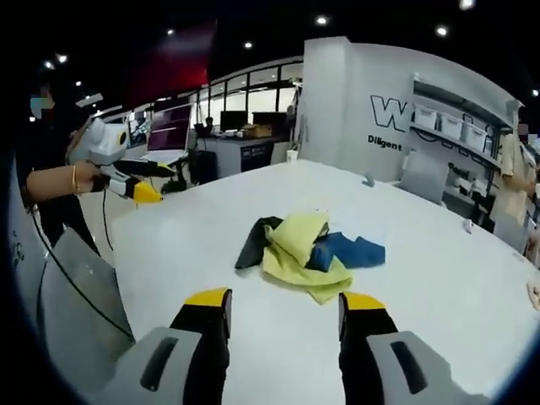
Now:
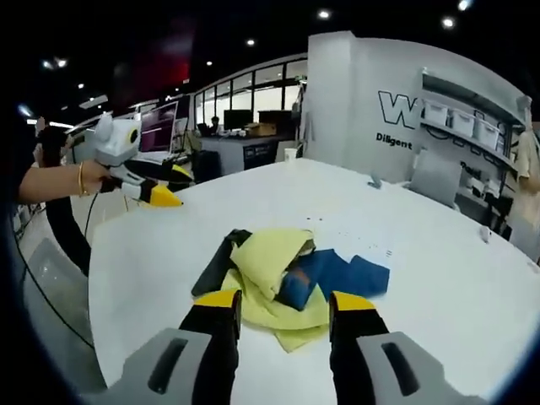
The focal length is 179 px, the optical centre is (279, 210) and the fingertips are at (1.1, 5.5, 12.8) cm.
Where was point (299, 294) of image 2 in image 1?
[324, 260]
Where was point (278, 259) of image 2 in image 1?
[308, 235]
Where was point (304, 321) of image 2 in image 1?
[330, 279]
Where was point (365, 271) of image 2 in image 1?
[367, 248]
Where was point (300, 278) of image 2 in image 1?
[323, 250]
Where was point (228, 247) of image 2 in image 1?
[260, 231]
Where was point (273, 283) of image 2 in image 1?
[305, 252]
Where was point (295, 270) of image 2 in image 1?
[319, 244]
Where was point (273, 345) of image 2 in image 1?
[307, 300]
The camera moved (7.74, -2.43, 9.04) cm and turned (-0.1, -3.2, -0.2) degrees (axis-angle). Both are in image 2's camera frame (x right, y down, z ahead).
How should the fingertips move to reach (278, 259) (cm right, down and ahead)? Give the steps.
In image 1: (308, 235)
Lens distortion: small
With the camera's turn undone = (308, 235) rotated by (0.1, 3.2, 0.2) degrees = (318, 235)
Parallax in x = 318 − 278 = 40 px
Pixels from centre = 318 − 279 = 39 px
Depth = (focal length × move right − pixels from centre × move ahead) ÷ parallax = (179 × 7.74 − 39 × 9.04) ÷ 40 = (1385.46 − 352.56) ÷ 40 = 1032.9 ÷ 40 = 25.8 cm
Right of the camera ≈ 0.0 cm
Down from the camera ≈ 7.2 cm
Offset = (right, down, depth) − fingertips = (0.0, 7.2, 25.8) − (1.1, 5.5, 12.8) = (-1.1, 1.7, 13.0) cm
If I closed now, would that point be between the fingertips? no
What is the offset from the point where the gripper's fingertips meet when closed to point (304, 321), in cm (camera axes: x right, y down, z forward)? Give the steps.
In image 1: (330, 279)
Lens distortion: too large to triangulate
Depth by eye ≈ 20.8 cm
Right of the camera ≈ 3.4 cm
Down from the camera ≈ 15.2 cm
Offset = (right, down, depth) − fingertips = (3.4, 15.2, 20.8) − (1.1, 5.5, 12.8) = (2.3, 9.7, 8.0) cm
If I closed now, would that point be between the fingertips? no
